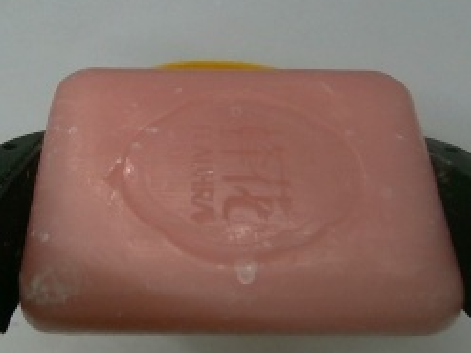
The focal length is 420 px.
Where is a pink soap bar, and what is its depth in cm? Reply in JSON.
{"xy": [238, 213], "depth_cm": 7.1}
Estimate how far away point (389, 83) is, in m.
0.085
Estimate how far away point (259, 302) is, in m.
0.066
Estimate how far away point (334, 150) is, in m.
0.077
